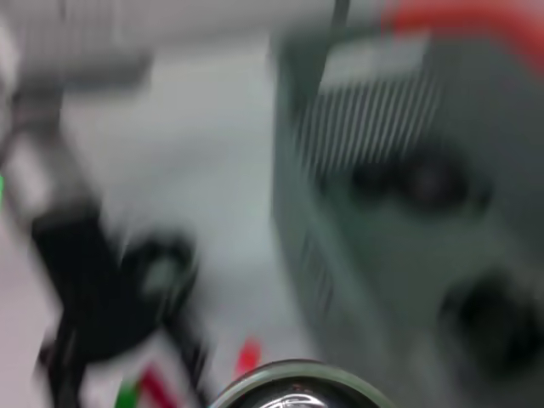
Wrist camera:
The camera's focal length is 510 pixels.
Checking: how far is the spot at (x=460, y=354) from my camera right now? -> Approximately 46.8 centimeters.
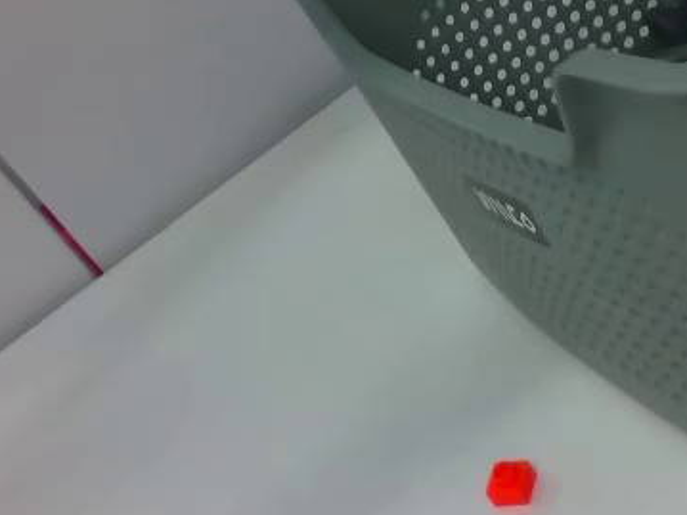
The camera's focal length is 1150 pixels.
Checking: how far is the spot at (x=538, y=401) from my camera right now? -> Approximately 49.8 centimeters.
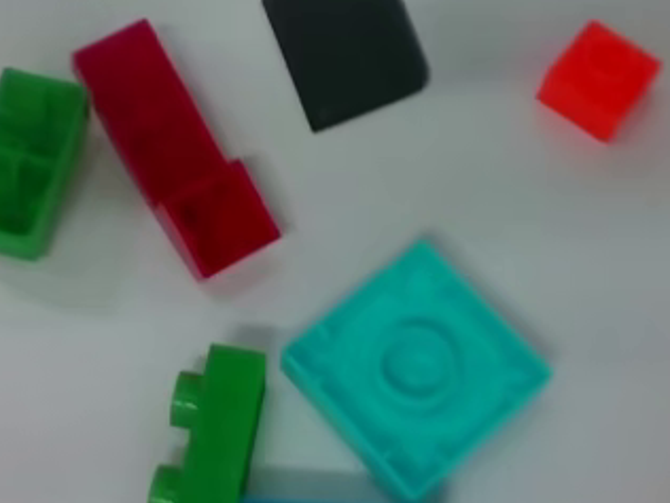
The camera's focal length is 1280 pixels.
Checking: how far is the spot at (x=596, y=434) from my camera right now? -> Approximately 22.0 centimeters.
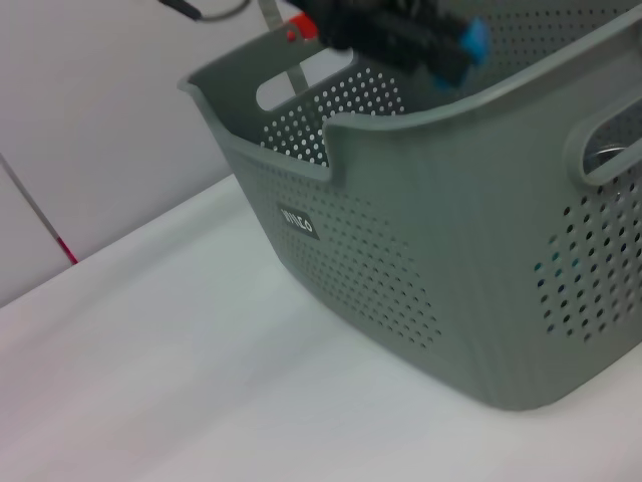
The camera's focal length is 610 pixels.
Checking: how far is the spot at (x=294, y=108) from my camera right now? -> Approximately 57.7 centimeters.
